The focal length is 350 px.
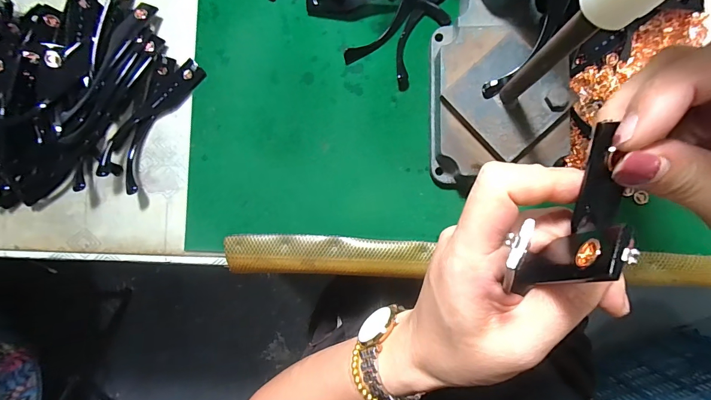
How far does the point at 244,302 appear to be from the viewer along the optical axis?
117.4cm

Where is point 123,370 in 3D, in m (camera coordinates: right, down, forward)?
(-0.794, 0.583, 1.182)

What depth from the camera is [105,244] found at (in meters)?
0.338

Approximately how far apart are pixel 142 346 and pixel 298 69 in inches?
50.09

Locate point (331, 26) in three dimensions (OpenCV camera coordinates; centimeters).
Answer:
(-2.4, -16.9, 33.6)

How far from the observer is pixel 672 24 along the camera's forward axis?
302 millimetres

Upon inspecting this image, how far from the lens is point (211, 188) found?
0.333 m

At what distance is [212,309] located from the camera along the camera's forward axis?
122.7 cm

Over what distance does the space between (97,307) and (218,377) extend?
1.493 ft

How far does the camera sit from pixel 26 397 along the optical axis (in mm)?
837

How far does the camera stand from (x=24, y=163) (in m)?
0.338

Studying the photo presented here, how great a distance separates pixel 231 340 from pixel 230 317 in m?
0.080

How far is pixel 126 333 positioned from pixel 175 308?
161 millimetres

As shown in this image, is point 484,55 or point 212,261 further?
point 212,261

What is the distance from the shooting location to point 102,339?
1.124 meters

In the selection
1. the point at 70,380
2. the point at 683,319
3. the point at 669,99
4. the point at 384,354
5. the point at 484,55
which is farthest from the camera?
the point at 683,319

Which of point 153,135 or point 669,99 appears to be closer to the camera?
point 669,99

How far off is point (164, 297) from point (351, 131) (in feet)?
3.864

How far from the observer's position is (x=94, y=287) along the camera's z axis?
3.480 feet

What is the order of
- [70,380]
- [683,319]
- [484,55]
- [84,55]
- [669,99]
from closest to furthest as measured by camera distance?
1. [669,99]
2. [484,55]
3. [84,55]
4. [70,380]
5. [683,319]

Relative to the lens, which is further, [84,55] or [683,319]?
[683,319]

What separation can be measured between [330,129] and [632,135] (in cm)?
24.9

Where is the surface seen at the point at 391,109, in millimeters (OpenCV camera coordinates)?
(34, -86, 328)
